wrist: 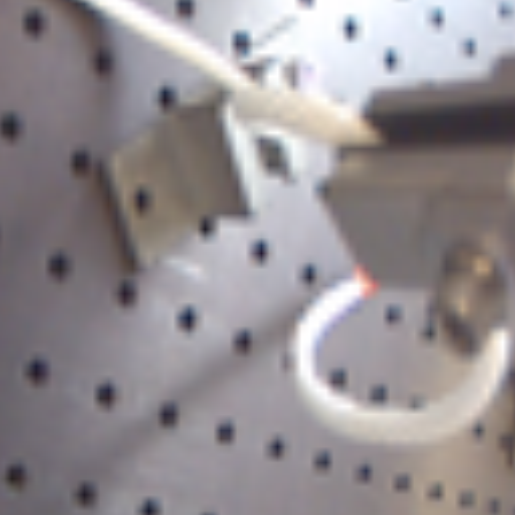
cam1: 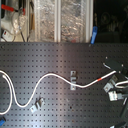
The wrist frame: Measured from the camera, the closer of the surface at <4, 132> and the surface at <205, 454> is the surface at <4, 132>.
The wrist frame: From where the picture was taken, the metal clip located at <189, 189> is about 276 mm away.
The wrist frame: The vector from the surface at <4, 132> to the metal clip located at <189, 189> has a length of 62 mm.
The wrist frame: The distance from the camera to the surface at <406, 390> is 355 mm.
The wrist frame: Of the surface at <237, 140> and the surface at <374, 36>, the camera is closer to the surface at <237, 140>.
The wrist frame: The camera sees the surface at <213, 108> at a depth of 254 mm.
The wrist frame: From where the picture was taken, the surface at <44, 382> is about 250 mm away.
